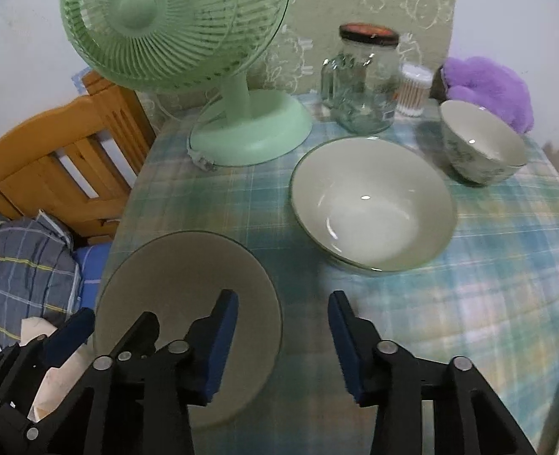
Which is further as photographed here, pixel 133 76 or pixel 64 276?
pixel 64 276

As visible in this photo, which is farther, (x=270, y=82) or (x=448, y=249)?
(x=270, y=82)

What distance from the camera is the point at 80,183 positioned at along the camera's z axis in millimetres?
528

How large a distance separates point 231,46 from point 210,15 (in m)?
0.035

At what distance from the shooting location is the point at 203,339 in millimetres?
82

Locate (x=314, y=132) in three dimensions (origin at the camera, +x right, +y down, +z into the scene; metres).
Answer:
(0.046, -0.126, 0.326)

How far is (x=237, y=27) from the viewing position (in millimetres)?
148

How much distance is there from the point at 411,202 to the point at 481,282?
0.107 metres

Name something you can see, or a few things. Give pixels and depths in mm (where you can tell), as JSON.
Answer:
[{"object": "mint-green desk fan", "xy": [183, 23], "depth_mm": 133}, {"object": "counter", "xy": [495, 280], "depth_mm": 185}, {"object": "smaller patterned cream bowl", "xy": [482, 149]}, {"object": "dark lid", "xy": [369, 34], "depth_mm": 207}]

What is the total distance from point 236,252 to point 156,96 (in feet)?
1.287

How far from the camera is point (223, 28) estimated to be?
14.4 cm

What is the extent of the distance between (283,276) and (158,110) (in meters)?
0.395

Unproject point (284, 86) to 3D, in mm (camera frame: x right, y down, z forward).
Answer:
(8, -234, 388)

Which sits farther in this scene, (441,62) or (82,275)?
(82,275)

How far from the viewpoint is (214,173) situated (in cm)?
29.9

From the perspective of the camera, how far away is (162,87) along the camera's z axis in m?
0.201

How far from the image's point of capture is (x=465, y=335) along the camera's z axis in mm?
165

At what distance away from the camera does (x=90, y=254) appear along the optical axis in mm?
611
